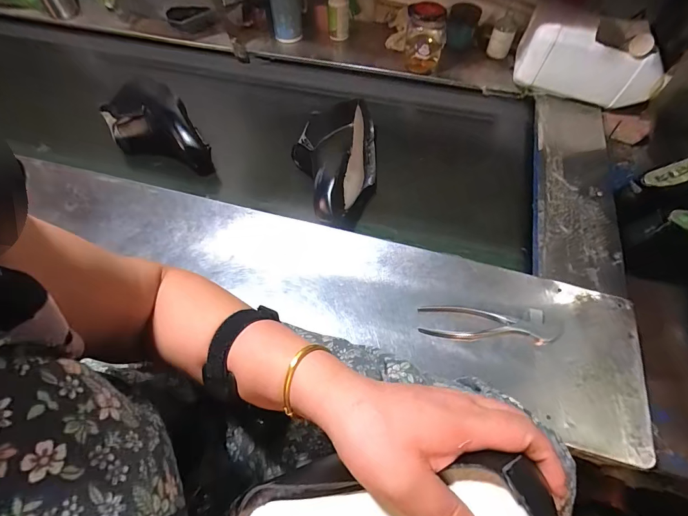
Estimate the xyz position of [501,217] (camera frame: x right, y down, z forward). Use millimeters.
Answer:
(284, -73, 651)

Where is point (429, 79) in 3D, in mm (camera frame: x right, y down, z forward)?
(196, -411, 831)

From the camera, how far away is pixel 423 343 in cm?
49.8

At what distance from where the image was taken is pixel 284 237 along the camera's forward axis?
582 millimetres

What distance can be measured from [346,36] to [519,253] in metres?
0.717

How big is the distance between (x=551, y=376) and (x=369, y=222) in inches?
13.88

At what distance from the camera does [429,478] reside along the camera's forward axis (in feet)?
0.630

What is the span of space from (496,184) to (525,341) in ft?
1.060

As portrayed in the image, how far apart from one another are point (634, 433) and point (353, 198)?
0.491m

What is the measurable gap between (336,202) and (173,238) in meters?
0.275

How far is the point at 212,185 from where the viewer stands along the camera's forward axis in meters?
0.696

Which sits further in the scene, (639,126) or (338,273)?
(639,126)

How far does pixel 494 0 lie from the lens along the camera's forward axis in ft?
2.834

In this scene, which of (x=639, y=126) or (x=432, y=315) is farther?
(x=639, y=126)

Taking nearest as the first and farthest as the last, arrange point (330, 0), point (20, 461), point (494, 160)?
point (20, 461) < point (494, 160) < point (330, 0)

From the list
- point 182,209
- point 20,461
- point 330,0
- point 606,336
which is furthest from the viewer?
point 330,0

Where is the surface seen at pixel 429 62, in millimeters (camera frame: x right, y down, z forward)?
(201, -461, 847)

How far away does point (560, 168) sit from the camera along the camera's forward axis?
681 mm

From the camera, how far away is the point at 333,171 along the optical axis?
0.603m

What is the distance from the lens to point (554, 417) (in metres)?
0.445

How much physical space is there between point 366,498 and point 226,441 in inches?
7.51

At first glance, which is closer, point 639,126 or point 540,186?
point 540,186

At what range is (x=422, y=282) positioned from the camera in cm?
54.4
